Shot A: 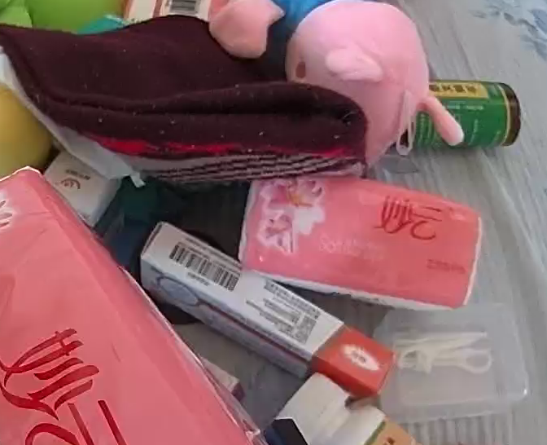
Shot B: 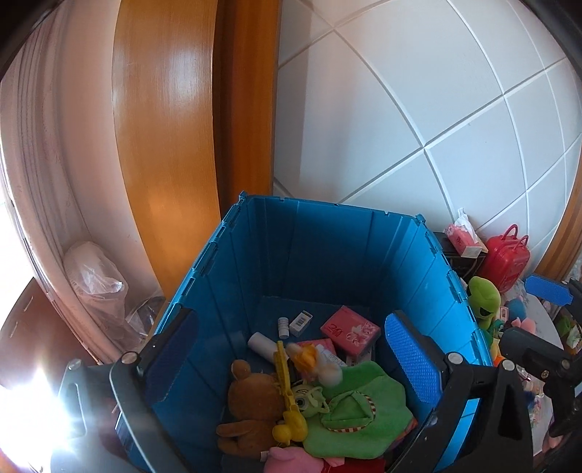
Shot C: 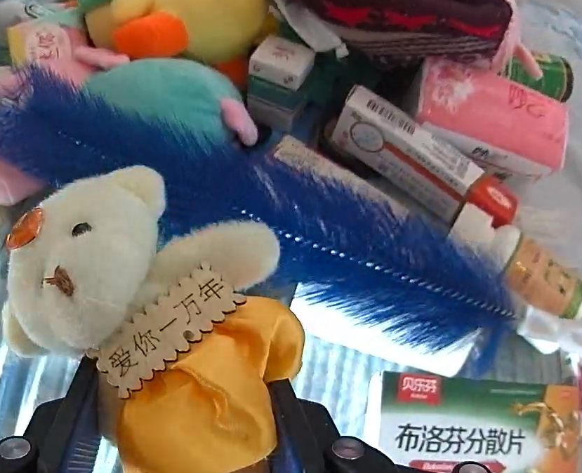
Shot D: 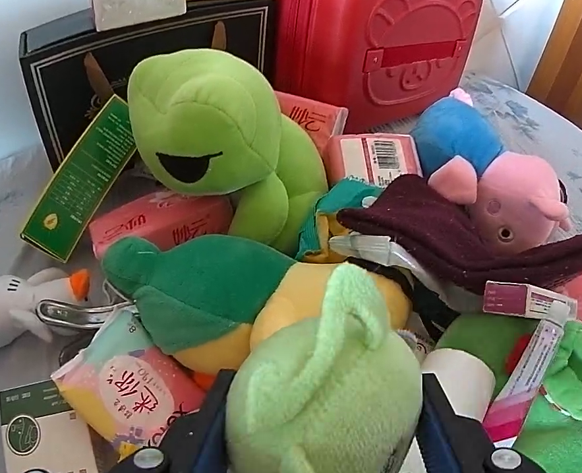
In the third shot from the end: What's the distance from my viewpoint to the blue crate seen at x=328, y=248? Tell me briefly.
Maybe 51.5 centimeters.
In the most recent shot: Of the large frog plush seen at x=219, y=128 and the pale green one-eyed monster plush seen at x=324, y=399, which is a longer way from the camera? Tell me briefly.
The large frog plush is further.
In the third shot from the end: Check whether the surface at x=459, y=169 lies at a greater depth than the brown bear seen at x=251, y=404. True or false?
true
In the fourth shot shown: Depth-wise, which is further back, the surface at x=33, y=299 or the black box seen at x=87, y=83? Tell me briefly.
Looks like the black box seen at x=87, y=83.
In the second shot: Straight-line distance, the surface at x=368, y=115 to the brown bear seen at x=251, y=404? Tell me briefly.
roughly 69.2 centimeters
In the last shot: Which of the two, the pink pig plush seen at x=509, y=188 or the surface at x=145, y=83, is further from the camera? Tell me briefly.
The pink pig plush seen at x=509, y=188, by depth.
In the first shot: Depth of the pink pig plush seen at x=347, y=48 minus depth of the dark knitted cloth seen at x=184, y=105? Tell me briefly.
That's about 7.3 centimeters.
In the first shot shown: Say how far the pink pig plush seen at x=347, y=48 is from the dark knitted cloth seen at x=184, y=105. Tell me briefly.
Somewhere around 11.6 centimeters.
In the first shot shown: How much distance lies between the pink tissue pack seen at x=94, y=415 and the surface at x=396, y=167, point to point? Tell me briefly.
Estimated: 32.5 centimeters.
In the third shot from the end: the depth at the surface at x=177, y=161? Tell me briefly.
Maybe 45.0 centimeters.
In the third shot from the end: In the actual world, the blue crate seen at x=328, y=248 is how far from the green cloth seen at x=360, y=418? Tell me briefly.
About 37.0 centimeters apart.
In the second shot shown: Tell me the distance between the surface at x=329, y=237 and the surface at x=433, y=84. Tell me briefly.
Straight line: 53.8 centimeters.
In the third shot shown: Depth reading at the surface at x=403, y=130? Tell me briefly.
Approximately 27.0 centimeters.
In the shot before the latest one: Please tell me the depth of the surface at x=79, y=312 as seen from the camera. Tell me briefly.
Roughly 9.0 centimeters.
